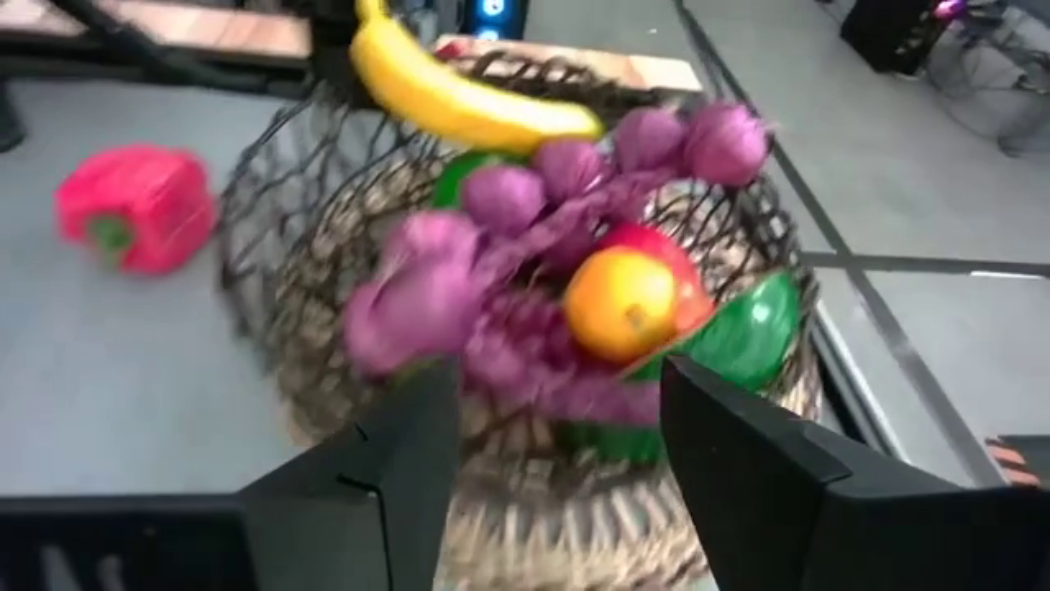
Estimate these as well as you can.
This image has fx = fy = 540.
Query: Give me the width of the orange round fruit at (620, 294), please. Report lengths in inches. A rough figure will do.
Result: ~2 inches
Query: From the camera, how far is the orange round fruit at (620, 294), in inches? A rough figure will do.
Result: ~10 inches
